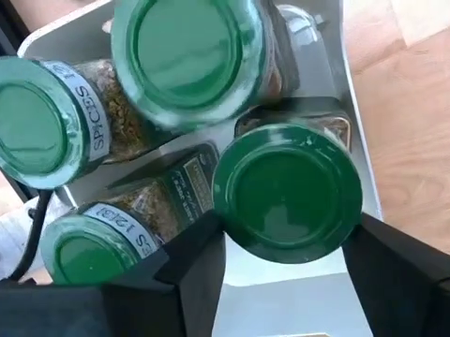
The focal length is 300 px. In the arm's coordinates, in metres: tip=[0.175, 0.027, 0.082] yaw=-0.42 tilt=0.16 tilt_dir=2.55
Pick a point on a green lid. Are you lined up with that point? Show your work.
Green lid: at (232, 220)
Spot straight below the gripper: (279, 224)
Gap right in the image ~ -0.013 m
Gap up in the image ~ 0.010 m
Image right, in the arm's axes = (cos(yaw), sin(yaw)) = (cos(-0.42), sin(-0.42)) = (0.913, -0.408)
Image up, in the arm's axes = (-sin(yaw), cos(yaw)) = (0.408, 0.913)
Move = gap right * image right + gap up * image up = -0.013 * (0.913, -0.408) + 0.010 * (0.408, 0.913) = (-0.008, 0.014) m
Goal = tip + move = (0.175, 0.027) + (-0.008, 0.014) = (0.167, 0.041) m
Distance to move = sqrt((-0.008)**2 + 0.014**2) = 0.016 m
Lined up (within 0.02 m)? 0.016 < 0.02, so yes
